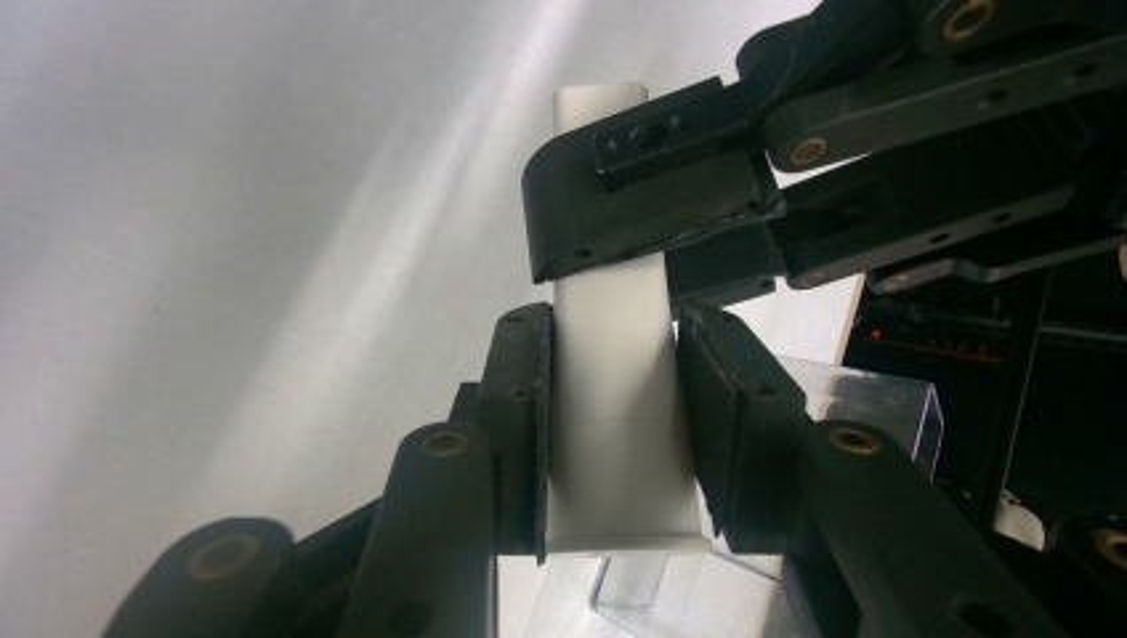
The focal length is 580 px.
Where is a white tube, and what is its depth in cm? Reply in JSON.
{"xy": [623, 509], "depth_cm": 7.7}
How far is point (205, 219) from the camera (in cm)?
11.7
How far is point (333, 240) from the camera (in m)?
0.137
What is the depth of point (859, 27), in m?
0.070
